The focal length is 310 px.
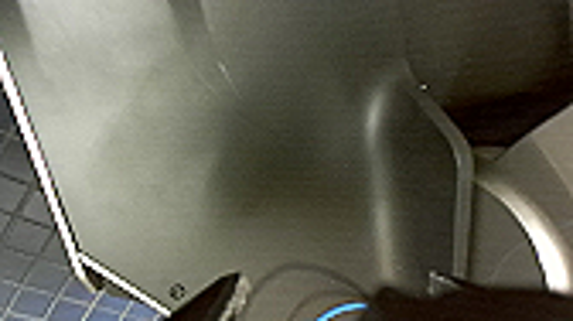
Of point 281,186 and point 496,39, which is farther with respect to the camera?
point 496,39

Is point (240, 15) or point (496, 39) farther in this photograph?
point (496, 39)

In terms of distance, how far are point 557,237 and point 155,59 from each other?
0.728 ft

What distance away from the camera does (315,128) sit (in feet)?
0.63

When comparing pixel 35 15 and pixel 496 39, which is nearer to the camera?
pixel 35 15

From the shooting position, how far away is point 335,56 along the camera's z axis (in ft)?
0.62

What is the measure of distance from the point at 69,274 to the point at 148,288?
1.289 ft

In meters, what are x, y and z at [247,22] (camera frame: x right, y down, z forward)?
(-0.020, -0.083, 0.173)

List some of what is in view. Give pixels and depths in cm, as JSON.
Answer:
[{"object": "dull metal panel", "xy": [213, 145], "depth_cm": 17.7}]

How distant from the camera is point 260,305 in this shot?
20.8cm

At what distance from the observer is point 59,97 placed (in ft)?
0.50

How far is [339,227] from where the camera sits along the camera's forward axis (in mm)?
210

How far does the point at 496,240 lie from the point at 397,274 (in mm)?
72

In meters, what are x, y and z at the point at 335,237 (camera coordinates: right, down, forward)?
(0.037, 0.047, 0.211)

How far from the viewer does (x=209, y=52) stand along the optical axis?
16.9cm

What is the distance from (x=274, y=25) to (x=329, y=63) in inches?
1.55

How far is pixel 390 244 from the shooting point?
21.7 cm

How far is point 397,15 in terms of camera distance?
0.635 ft
